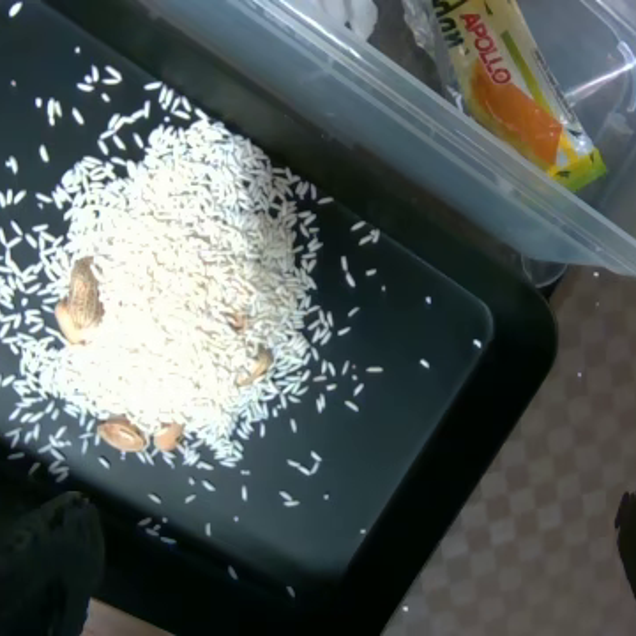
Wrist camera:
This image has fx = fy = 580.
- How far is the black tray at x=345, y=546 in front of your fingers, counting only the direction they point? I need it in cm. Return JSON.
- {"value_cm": 12.2}
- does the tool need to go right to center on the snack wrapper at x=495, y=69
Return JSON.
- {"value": true}
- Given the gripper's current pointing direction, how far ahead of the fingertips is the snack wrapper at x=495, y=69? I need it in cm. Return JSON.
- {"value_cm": 19.1}
